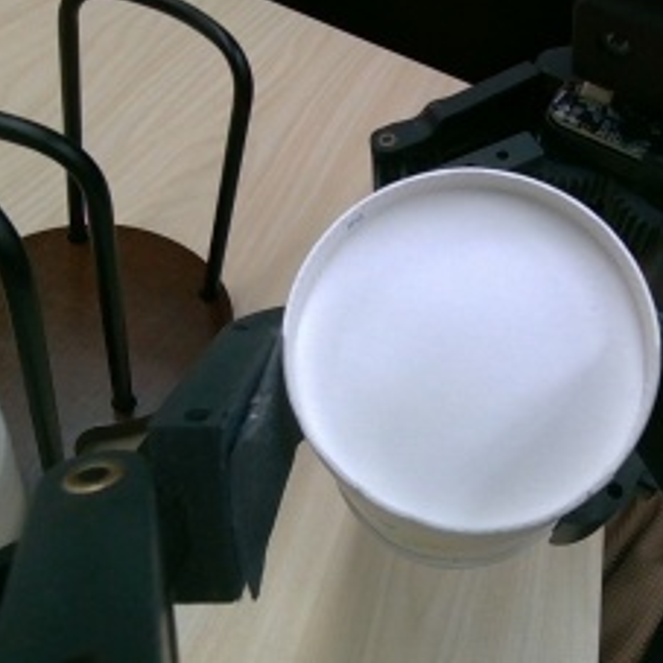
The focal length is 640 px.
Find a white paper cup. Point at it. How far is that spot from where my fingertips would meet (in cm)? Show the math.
Where the fingertips would meet: pixel (460, 355), depth ≈ 11.4 cm
White paper cup: pixel (471, 328), depth ≈ 8.6 cm
Ahead = object depth − fingertip depth = 8.6 − 11.4 = -2.8 cm
Right of the fingertips ≈ -0.1 cm
Down from the fingertips ≈ -0.5 cm
Straight-line distance = √(ahead² + right² + down²) = √((-2.8)² + (-0.1)² + (-0.5)²) = 2.8 cm
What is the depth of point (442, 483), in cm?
8.0
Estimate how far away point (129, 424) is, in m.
0.23
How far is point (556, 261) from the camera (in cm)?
8.8
